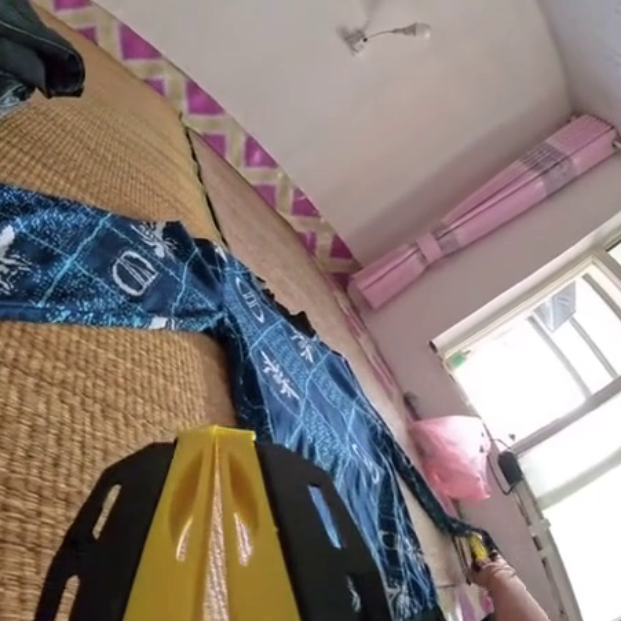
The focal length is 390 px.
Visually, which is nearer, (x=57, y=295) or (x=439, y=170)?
(x=57, y=295)

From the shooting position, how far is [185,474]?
0.090 metres

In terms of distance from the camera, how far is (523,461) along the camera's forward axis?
5.897ft

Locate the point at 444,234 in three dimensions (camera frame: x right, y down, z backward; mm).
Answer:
(837, -497, -2436)

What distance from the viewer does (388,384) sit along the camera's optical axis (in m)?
1.804

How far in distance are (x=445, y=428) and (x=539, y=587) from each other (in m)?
0.927

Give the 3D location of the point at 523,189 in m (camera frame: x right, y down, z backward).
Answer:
(1.349, -0.822, -2.310)

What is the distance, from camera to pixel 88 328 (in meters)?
0.276

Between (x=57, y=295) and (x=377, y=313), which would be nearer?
(x=57, y=295)

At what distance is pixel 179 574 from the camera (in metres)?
0.061

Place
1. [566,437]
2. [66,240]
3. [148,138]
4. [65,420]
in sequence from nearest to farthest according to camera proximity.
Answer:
[65,420] < [66,240] < [148,138] < [566,437]

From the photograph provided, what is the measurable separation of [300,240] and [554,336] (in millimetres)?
1611

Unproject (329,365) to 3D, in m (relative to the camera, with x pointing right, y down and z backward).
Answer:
(0.045, 0.122, -0.882)

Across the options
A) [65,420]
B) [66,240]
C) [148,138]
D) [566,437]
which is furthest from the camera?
[566,437]

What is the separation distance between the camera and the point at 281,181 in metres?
2.290

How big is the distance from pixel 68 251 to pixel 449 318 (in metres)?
2.240

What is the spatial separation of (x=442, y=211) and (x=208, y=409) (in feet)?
8.930

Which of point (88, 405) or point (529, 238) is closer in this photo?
point (88, 405)

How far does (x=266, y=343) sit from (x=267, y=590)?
22.25 inches

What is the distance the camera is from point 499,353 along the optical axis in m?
2.187

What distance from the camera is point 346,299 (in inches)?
95.24

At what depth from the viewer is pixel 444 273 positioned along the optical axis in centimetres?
247.4

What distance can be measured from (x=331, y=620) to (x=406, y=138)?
2642 millimetres
